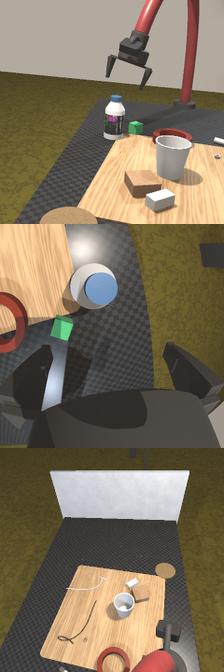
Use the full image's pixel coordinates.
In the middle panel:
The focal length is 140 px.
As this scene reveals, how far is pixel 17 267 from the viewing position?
0.174m

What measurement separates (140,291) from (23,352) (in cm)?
26.0

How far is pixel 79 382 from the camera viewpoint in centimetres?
30.4

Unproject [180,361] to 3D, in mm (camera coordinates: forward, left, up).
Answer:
(97, -52, -19)

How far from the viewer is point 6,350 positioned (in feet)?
0.648

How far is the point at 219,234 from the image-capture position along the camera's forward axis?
978 millimetres

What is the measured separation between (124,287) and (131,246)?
0.267 ft

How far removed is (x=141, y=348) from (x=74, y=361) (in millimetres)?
152

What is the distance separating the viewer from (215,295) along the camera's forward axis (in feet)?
4.134

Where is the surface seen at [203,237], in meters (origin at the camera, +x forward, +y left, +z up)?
(0.941, -0.929, 0.952)

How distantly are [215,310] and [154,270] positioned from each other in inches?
39.67

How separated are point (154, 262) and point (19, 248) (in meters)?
0.970

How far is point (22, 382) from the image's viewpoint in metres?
0.061

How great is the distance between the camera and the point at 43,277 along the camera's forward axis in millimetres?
197

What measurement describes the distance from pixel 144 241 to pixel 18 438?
1297 millimetres

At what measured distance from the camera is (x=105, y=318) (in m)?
0.263

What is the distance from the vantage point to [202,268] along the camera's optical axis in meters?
1.067

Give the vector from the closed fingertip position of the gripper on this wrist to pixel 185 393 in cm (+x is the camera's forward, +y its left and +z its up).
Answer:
(-7.8, -2.5, -0.5)

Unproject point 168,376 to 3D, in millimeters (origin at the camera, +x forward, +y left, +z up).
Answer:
(1467, -646, -449)
